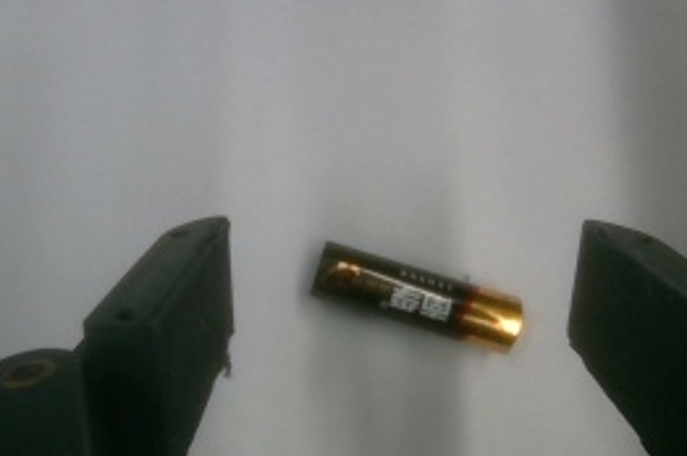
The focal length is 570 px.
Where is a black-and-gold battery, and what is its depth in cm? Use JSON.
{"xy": [410, 294], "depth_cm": 12.9}
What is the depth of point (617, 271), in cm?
8.4
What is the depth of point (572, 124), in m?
0.15
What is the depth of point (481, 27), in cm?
15.4
